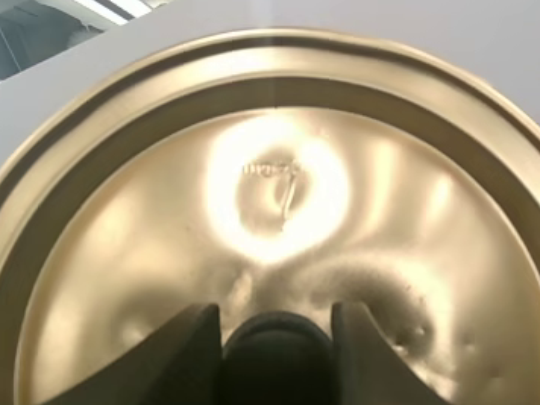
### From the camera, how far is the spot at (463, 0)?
About 0.290 m

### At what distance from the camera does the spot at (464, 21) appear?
About 0.287 m

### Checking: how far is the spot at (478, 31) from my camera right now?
About 0.285 m

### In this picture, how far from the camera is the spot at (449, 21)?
About 0.288 m

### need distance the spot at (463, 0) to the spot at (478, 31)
About 0.019 m

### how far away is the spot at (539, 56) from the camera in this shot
About 0.279 m

